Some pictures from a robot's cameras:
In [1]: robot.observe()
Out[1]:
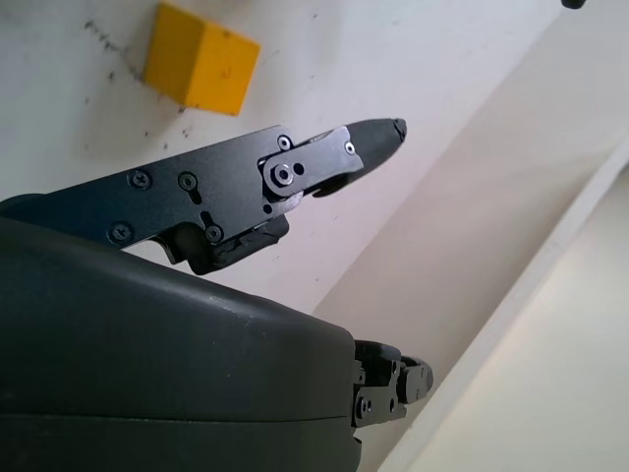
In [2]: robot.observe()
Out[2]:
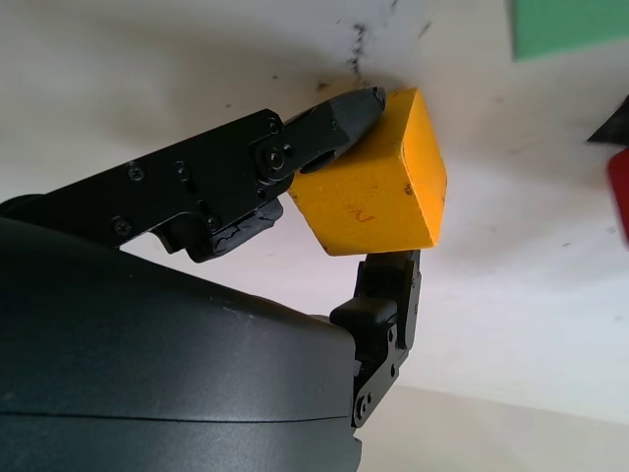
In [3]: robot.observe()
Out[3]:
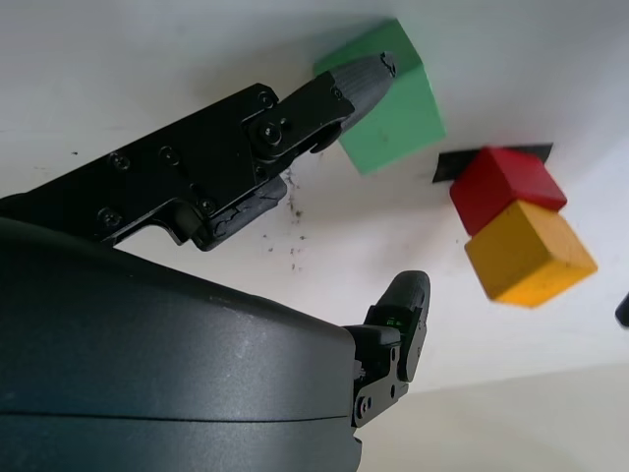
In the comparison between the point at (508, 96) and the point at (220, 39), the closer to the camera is the point at (220, 39).
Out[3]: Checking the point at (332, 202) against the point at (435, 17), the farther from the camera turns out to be the point at (332, 202).
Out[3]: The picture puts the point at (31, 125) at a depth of 8.1 inches.
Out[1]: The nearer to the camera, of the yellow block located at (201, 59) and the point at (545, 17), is the yellow block located at (201, 59).
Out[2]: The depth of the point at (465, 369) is 20.3 inches.
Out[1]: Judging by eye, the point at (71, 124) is 9.0 inches from the camera.
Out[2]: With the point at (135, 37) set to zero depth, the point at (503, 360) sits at 12.1 inches.
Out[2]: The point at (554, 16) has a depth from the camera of 3.3 inches.
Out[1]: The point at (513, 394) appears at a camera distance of 30.9 inches.
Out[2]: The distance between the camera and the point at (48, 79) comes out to 7.0 inches.
